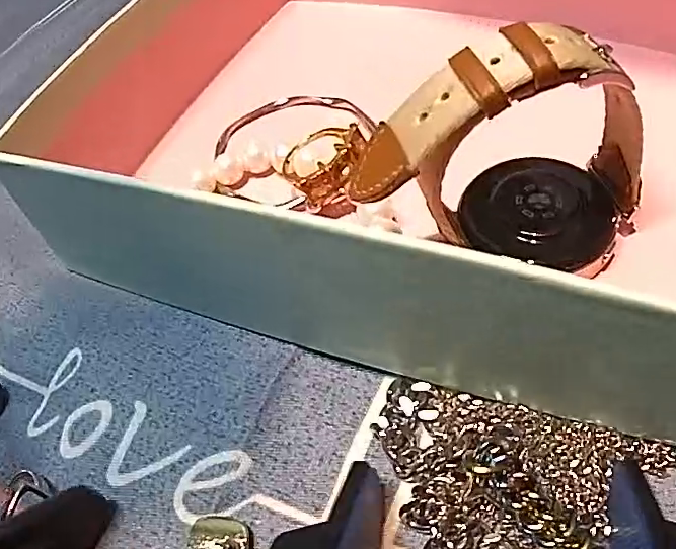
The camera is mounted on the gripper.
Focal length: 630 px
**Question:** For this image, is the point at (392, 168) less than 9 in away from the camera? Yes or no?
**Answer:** yes

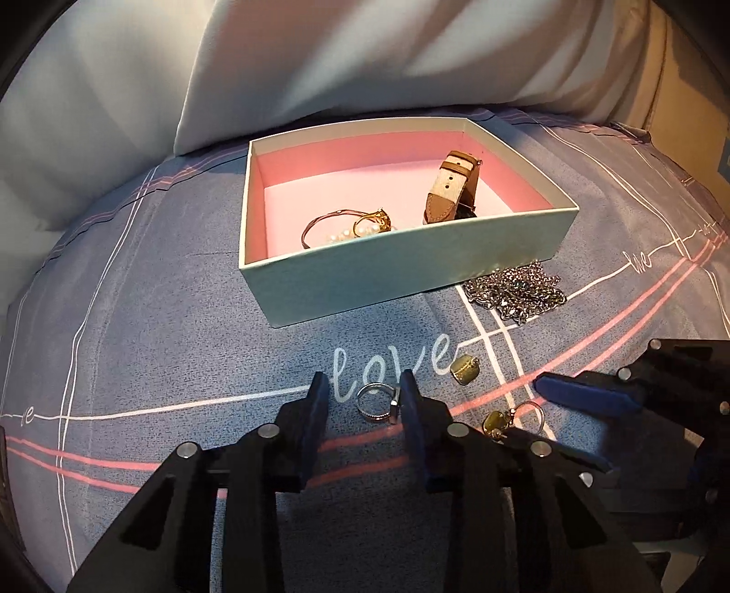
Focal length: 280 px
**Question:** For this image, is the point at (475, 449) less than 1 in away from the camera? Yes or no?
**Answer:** no

